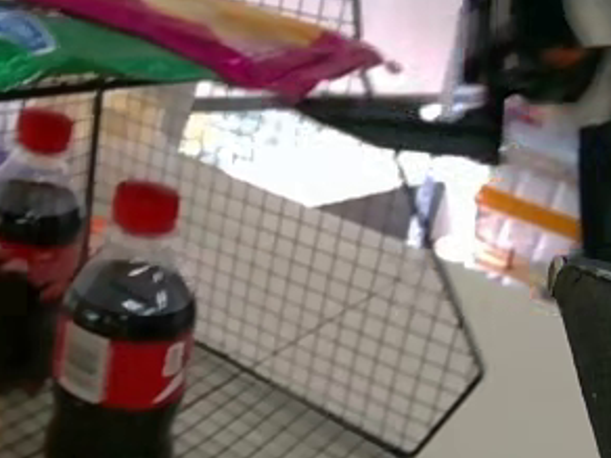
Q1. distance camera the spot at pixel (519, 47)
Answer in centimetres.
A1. Maybe 29.6 centimetres.

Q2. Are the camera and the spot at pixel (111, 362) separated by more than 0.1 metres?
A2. yes

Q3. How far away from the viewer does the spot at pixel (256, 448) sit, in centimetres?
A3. Its depth is about 43.0 centimetres.

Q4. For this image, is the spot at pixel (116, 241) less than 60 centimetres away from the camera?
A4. yes

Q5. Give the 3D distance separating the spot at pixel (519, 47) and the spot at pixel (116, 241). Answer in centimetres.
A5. ~16.8 centimetres

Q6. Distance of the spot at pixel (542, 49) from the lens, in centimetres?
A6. About 29.4 centimetres from the camera.

